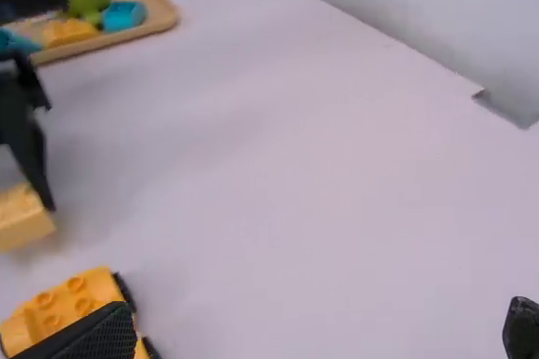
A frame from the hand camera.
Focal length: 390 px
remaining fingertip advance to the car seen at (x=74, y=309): 9 centimetres
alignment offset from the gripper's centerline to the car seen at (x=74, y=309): left: 13 centimetres, down: 8 centimetres
